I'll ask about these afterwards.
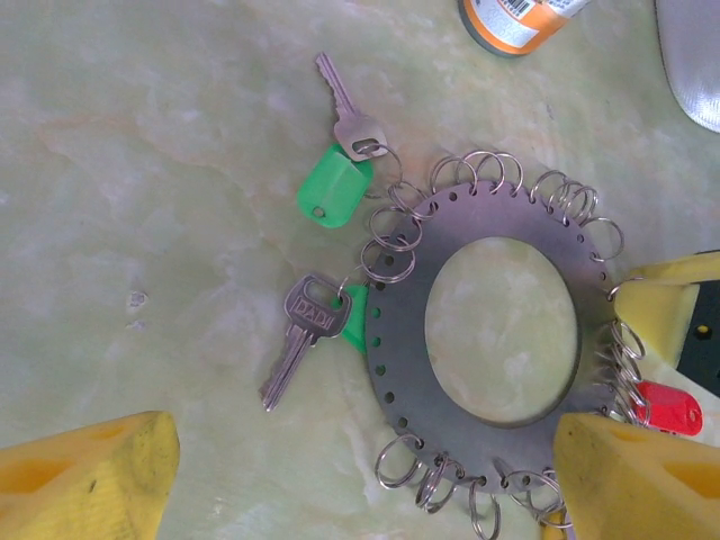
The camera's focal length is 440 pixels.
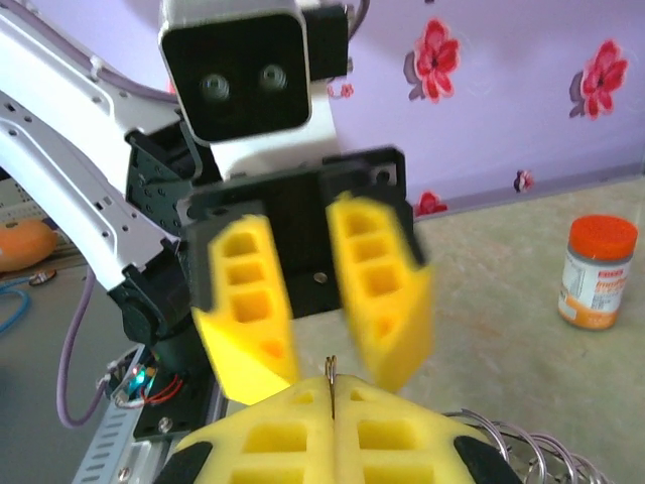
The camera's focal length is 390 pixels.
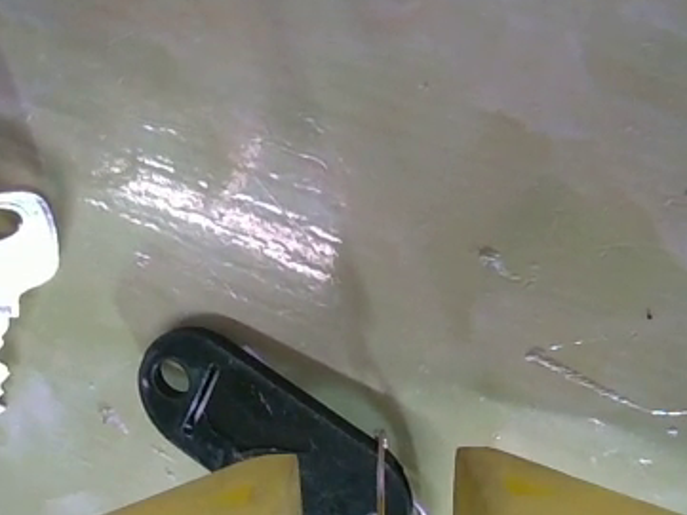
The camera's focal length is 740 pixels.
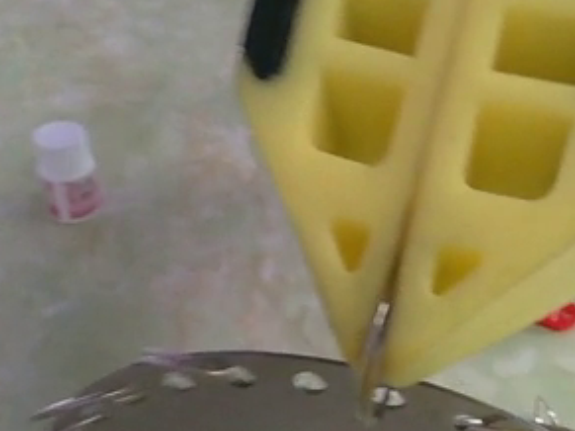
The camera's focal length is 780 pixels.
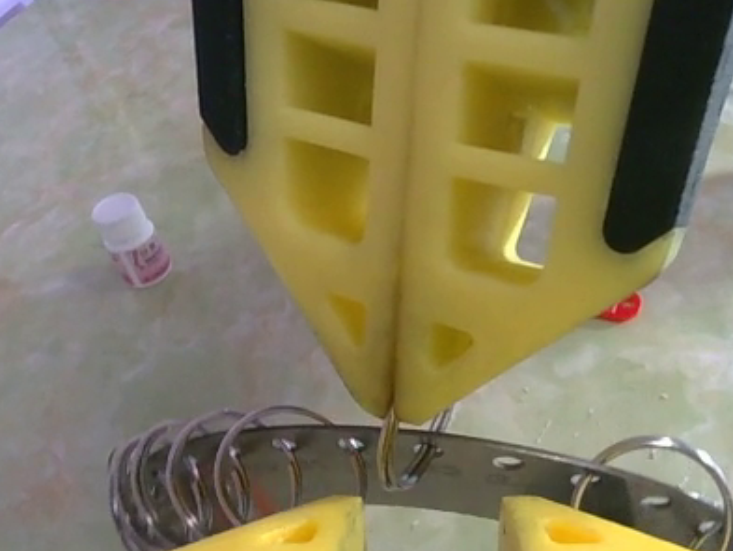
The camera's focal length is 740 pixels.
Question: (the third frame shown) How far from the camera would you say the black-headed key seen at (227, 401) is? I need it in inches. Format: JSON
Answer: {"result_in": 4.6}

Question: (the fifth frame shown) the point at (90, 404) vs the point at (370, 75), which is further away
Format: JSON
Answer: {"result": "point at (90, 404)"}

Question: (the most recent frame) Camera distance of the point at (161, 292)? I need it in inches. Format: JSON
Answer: {"result_in": 17.1}

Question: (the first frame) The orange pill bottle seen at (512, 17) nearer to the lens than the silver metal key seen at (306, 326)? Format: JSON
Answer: {"result": false}

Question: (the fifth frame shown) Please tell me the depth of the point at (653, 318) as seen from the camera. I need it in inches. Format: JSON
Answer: {"result_in": 14.0}

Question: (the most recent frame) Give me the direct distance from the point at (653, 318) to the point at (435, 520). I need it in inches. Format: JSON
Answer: {"result_in": 5.9}

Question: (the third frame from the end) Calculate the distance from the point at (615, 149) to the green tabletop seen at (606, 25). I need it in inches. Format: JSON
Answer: {"result_in": 0.6}

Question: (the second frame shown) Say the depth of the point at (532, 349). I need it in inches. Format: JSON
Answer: {"result_in": 15.4}

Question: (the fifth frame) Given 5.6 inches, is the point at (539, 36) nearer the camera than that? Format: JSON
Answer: {"result": true}

